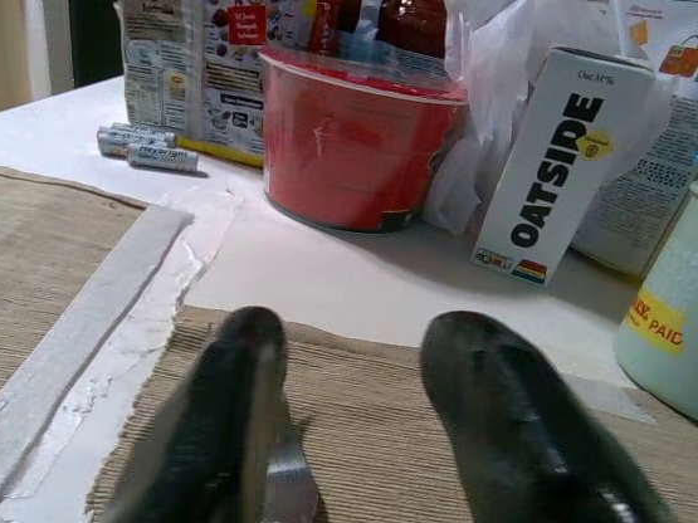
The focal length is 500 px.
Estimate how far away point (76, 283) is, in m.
0.208
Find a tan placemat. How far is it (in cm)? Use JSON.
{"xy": [9, 242], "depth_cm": 22.3}
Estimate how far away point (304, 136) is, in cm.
28.9
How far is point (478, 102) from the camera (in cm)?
26.5
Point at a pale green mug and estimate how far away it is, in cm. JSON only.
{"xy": [665, 342], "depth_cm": 20.8}
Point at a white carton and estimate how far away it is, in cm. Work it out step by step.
Location: (587, 94)
Opposite edges: (522, 278), (606, 56)
Size in the image = √((606 − 522)² + (278 − 56)²) = 237 px
Physical size ≈ 12.0 cm
Distance = focal length × physical size / size in the image = 500 × 12.0 / 237 = 25.3 cm
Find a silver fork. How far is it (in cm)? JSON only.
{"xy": [292, 493], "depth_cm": 14.0}
